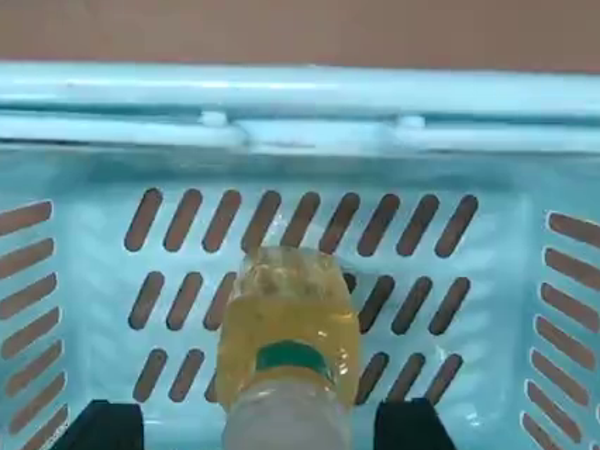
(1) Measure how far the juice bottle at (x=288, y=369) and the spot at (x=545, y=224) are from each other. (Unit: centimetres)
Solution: 18.0 cm.
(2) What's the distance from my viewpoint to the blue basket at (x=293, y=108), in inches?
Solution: 4.8 in.
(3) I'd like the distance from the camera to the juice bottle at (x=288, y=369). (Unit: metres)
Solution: 0.182 m.
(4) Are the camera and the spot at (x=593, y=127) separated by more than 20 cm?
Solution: No.
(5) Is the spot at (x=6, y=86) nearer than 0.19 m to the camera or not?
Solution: Yes.
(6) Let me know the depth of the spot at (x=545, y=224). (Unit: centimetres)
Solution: 29.0 cm.
